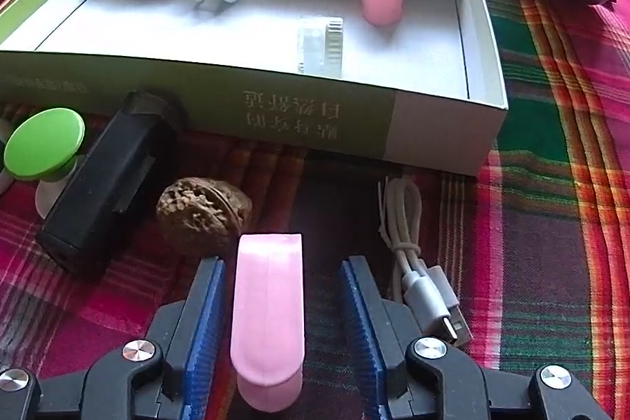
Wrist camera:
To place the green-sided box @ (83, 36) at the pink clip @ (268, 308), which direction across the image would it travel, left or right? right
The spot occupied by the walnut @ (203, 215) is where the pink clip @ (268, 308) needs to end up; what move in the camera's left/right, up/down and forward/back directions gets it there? left by 1.9 cm, then up by 2.0 cm, then forward by 2.2 cm
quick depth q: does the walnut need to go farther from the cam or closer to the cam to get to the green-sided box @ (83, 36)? farther
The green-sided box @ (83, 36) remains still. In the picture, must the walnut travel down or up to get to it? up
